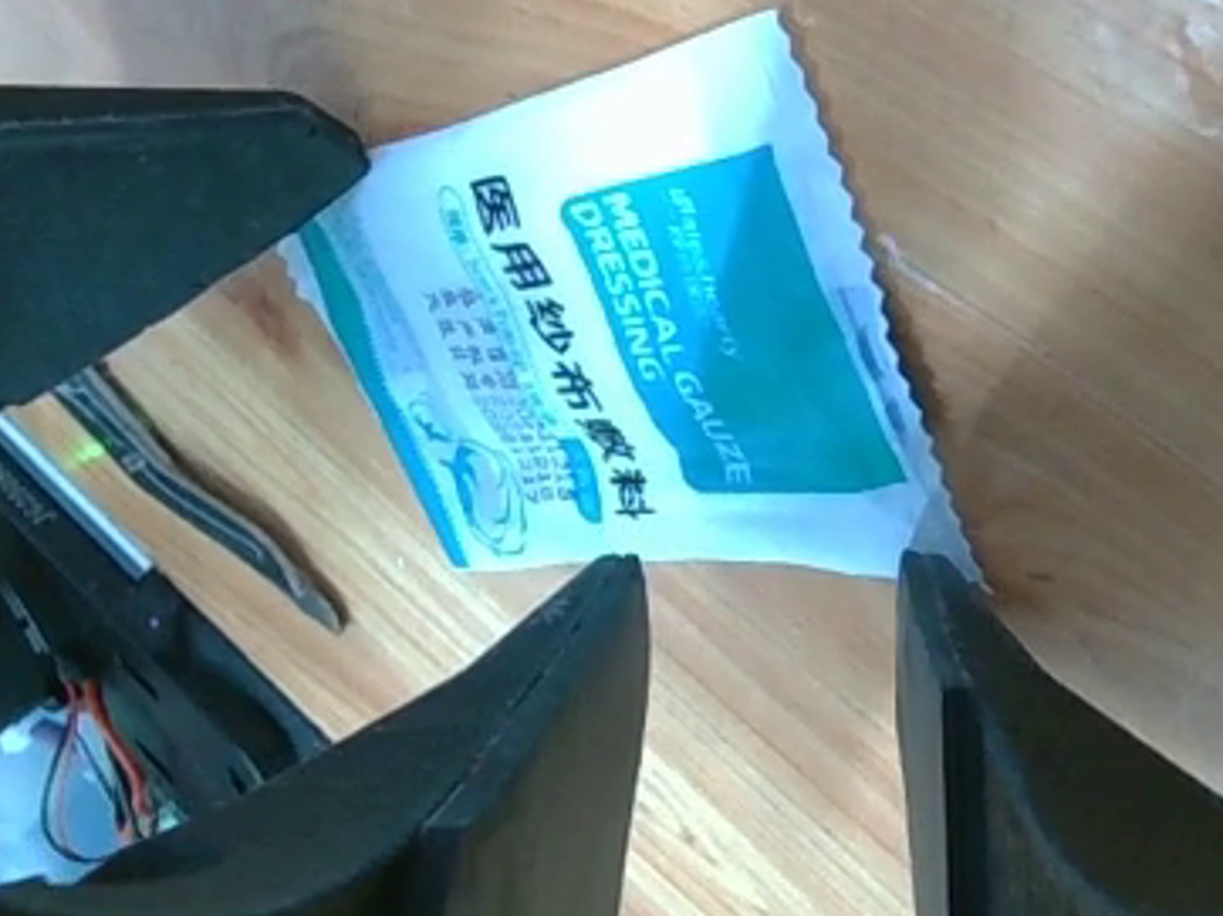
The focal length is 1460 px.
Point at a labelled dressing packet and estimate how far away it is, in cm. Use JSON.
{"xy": [586, 278], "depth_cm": 15.8}
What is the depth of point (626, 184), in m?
0.15
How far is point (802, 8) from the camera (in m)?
0.12
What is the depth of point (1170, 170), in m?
0.11
